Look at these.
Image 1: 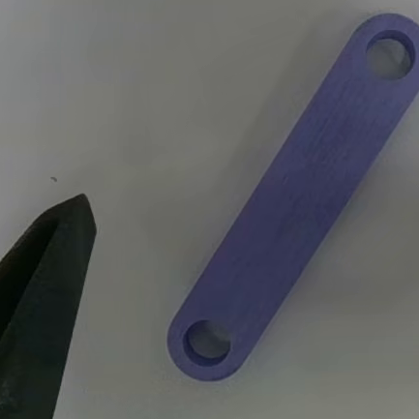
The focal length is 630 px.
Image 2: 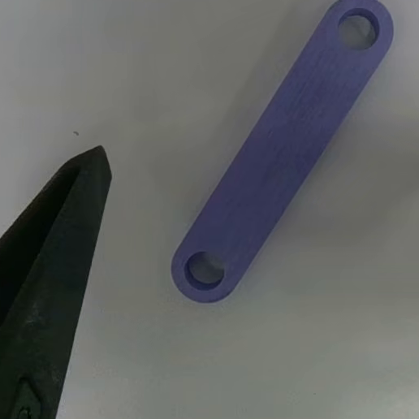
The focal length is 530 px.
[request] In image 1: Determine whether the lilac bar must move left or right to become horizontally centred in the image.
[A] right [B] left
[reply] B
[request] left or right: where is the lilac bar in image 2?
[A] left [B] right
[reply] B
